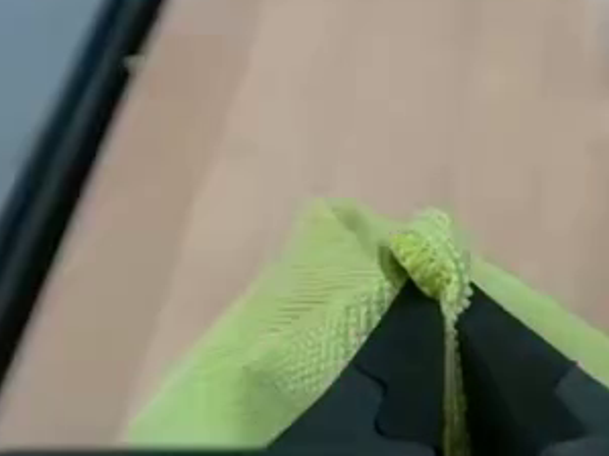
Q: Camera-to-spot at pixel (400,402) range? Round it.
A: About 7 cm
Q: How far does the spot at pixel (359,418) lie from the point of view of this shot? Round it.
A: About 6 cm
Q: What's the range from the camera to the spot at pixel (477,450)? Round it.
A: About 8 cm
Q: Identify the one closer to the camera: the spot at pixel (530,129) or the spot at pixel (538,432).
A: The spot at pixel (538,432)
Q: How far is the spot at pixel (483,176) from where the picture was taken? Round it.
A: About 23 cm
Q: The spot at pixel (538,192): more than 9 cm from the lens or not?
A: Yes
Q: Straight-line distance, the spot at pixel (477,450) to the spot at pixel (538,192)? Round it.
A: About 16 cm
